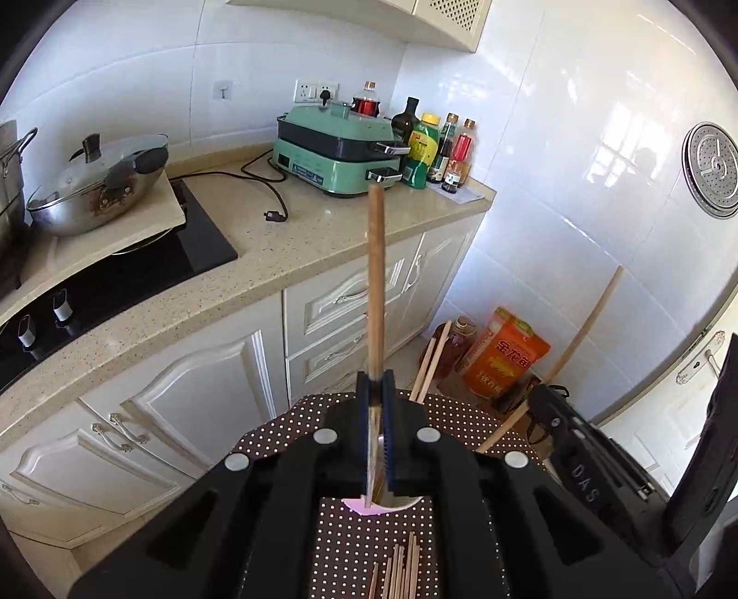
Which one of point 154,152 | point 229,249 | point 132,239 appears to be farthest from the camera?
point 229,249

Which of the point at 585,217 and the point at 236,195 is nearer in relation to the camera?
the point at 236,195

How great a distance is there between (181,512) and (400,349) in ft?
4.294

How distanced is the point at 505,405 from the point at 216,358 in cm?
112.1

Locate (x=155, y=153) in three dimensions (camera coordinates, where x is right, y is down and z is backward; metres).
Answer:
(-0.192, -0.138, -0.168)

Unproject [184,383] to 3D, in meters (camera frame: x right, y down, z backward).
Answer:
(-0.344, 0.138, -0.426)

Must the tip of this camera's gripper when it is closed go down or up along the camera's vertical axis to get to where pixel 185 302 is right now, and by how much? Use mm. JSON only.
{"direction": "up", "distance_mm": 43}

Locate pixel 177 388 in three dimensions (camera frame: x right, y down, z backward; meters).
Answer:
(-0.356, 0.148, -0.419)

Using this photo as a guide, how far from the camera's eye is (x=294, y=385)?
0.756 meters

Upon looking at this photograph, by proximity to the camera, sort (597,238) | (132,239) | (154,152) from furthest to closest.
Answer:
(597,238), (132,239), (154,152)

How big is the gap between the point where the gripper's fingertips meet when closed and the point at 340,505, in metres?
0.283

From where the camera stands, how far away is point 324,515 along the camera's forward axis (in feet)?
0.949

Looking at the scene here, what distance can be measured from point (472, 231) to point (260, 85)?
92.1 cm

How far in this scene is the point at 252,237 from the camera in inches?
19.49

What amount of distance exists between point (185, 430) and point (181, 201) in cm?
53.6

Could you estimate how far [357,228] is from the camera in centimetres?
58.8

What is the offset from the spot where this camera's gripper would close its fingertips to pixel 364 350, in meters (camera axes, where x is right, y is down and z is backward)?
(-0.024, 0.111, -0.835)

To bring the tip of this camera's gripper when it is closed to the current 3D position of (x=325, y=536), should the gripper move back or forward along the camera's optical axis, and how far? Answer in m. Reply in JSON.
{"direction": "forward", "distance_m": 0.138}

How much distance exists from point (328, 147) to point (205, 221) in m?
0.321

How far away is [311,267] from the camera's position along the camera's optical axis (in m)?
0.487

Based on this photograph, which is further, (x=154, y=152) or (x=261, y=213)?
(x=261, y=213)

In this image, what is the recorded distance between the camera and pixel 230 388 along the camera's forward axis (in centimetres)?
54.7

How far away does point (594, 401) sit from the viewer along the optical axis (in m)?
0.897

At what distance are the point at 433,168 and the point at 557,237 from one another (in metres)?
0.507

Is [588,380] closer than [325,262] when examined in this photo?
No

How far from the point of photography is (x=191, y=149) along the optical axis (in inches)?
24.61

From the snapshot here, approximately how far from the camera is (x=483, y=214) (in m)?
0.975
